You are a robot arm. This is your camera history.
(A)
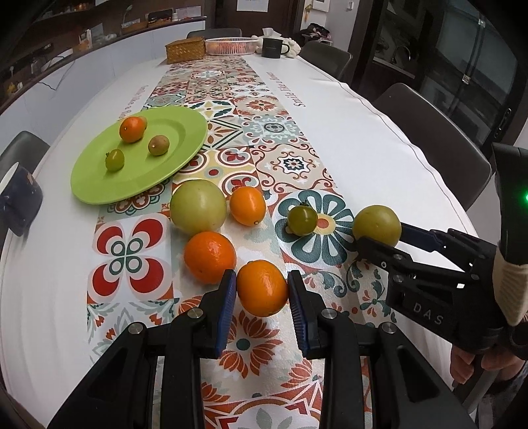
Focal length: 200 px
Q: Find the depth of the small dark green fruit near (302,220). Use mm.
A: The camera is 174 millimetres from the small dark green fruit near (302,220).
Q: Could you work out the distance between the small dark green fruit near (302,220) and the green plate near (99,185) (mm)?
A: They're about 246 millimetres apart.
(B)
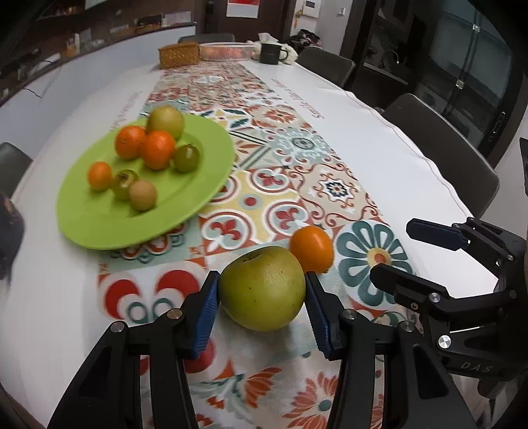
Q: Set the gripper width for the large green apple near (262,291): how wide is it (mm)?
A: Close to 47 millimetres.
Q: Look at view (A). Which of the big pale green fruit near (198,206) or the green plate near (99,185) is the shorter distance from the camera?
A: The big pale green fruit.
